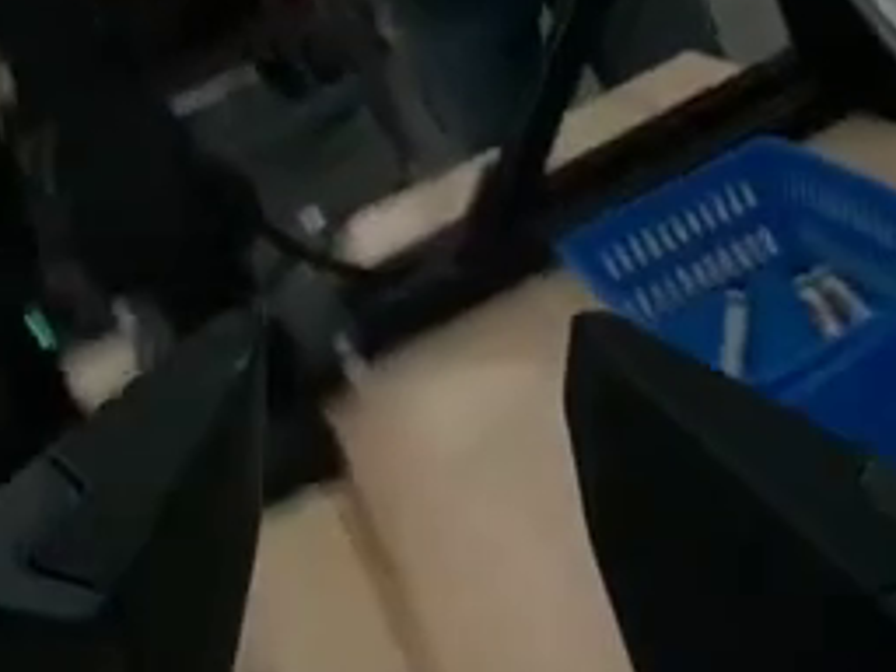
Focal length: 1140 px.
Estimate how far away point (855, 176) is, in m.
0.449
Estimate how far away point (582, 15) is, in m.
0.575
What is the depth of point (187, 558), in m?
0.069
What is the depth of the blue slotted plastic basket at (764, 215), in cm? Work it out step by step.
True size ~ 8.4 cm
Edge pixels: (746, 346), (829, 165)
Size in pixels = sqrt((829 - 746)**2 + (346 - 165)**2) = 199 px
Depth = focal length * true size / size in pixels = 1140 * 8.4 / 199 = 48.1 cm
